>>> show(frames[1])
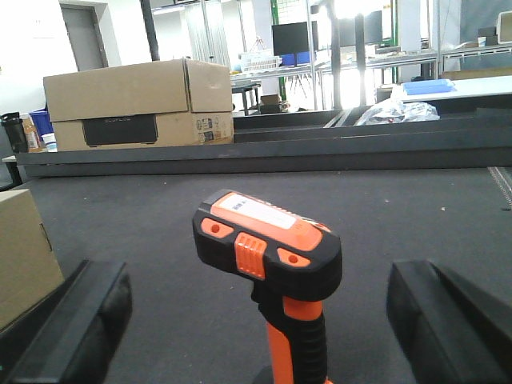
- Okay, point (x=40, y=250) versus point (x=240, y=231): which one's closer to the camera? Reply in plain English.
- From the camera's viewpoint, the closer of point (x=40, y=250) and point (x=240, y=231) is point (x=240, y=231).
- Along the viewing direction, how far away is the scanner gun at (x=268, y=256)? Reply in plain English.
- The scanner gun at (x=268, y=256) lies at roughly 10.3 inches from the camera.
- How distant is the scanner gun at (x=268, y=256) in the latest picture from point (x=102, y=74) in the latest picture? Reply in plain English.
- A string stretched from point (x=102, y=74) in the latest picture to the scanner gun at (x=268, y=256) in the latest picture would measure 38.4 inches.
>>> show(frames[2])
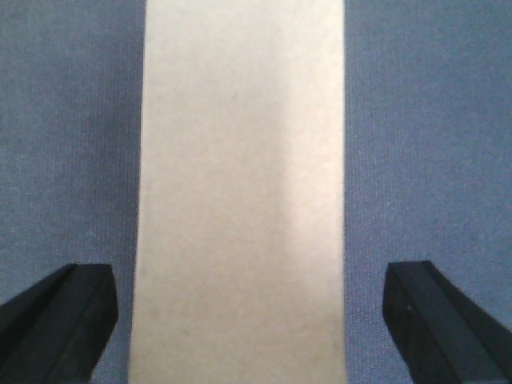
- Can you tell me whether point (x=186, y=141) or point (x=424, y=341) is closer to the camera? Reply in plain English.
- Of point (x=186, y=141) and point (x=424, y=341), the shallower in depth is point (x=424, y=341).
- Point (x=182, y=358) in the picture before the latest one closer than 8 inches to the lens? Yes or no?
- no
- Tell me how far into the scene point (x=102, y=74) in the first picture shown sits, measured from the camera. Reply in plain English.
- The depth of point (x=102, y=74) in the first picture shown is 42.4 inches.
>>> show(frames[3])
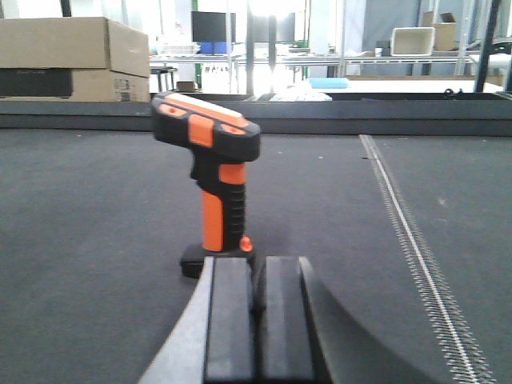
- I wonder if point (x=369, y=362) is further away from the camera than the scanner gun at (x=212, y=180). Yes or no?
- no
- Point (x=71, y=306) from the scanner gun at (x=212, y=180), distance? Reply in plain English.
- A straight line from point (x=71, y=306) to the scanner gun at (x=212, y=180) would be 7.0 inches long.
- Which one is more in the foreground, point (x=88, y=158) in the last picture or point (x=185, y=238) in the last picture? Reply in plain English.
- Point (x=88, y=158) in the last picture and point (x=185, y=238) in the last picture differ in depth, and the closer of them is point (x=185, y=238) in the last picture.
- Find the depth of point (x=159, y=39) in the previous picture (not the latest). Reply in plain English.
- Point (x=159, y=39) in the previous picture (not the latest) appears at a camera distance of 4.3 inches.
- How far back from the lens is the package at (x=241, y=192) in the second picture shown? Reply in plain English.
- Relative to the camera, the package at (x=241, y=192) in the second picture shown sits at a depth of 4.2 inches.
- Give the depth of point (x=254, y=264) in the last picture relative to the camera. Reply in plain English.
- The depth at point (x=254, y=264) in the last picture is 17.5 inches.
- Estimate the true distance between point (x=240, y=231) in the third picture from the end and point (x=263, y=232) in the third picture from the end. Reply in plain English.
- The actual distance between point (x=240, y=231) in the third picture from the end and point (x=263, y=232) in the third picture from the end is close to 0.6 inches.
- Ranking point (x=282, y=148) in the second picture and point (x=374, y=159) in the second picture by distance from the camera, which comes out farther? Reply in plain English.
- Comparing how far point (x=282, y=148) in the second picture and point (x=374, y=159) in the second picture are from the camera, the farther is point (x=374, y=159) in the second picture.
